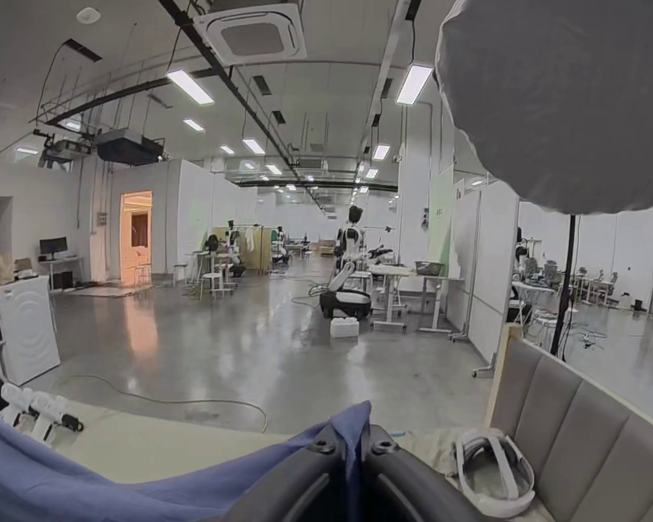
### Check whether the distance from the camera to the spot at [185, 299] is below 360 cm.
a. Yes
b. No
b

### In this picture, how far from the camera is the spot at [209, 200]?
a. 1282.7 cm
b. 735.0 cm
b

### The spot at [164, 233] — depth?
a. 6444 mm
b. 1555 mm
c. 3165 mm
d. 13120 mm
a

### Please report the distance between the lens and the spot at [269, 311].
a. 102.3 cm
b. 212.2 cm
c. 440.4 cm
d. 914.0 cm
c

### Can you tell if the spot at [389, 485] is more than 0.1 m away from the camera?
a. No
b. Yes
a

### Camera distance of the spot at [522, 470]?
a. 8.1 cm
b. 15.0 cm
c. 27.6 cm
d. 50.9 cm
d

